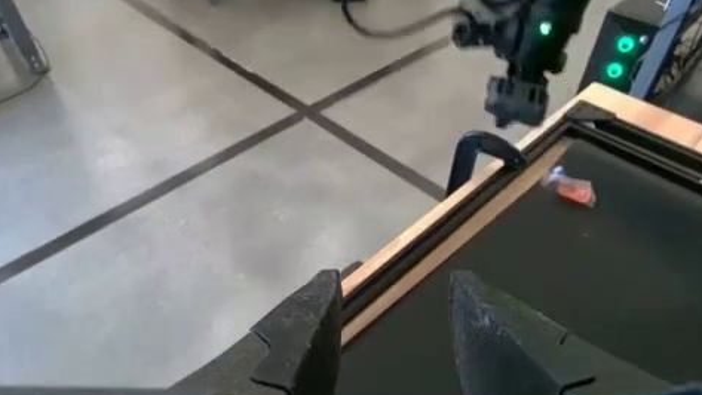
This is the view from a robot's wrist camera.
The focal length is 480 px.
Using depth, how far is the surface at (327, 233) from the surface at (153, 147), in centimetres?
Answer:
about 94.2cm
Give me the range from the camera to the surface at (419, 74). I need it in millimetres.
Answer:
about 2594mm
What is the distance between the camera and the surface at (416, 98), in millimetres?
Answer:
about 2422mm
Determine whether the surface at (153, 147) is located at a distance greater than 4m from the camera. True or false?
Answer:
false
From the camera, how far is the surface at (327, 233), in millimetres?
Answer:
about 1759mm
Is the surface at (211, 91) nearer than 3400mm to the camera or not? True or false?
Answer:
true
